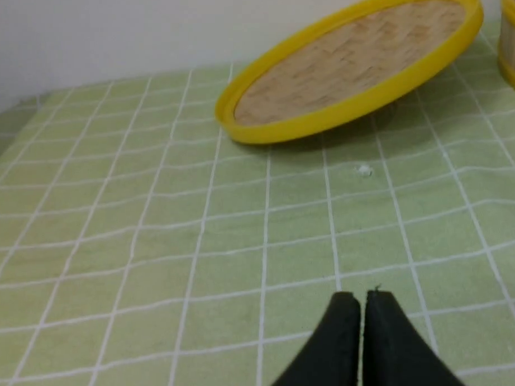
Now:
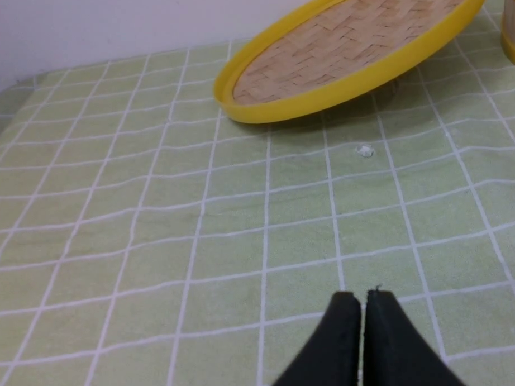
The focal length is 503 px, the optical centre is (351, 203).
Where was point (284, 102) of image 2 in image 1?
[284, 122]
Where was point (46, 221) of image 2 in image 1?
[46, 239]
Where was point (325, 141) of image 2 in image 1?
[325, 161]
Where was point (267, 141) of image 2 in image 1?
[267, 161]
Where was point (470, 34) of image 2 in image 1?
[467, 58]
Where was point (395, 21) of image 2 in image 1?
[394, 44]
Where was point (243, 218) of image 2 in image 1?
[243, 236]
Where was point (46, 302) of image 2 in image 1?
[45, 320]
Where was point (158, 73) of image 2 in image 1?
[161, 94]
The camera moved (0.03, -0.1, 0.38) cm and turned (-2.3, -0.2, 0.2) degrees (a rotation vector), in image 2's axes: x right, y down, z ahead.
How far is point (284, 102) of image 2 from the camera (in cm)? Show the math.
Same point in image 1: (284, 122)
Lens distortion: small
Corrected for the turn = (284, 122) rotated by (2.3, 0.2, -0.2) degrees = (285, 101)
Parallax in x = 285 − 284 = 1 px, too small to triangulate
Estimated depth ≈ 37.5 cm
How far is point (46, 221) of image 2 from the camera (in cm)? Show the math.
Same point in image 1: (46, 239)
Lens distortion: small
Corrected for the turn = (46, 239) rotated by (2.3, 0.2, -0.2) degrees = (49, 220)
Parallax in x = 49 − 46 = 3 px, too small to triangulate
Estimated depth ≈ 38.3 cm
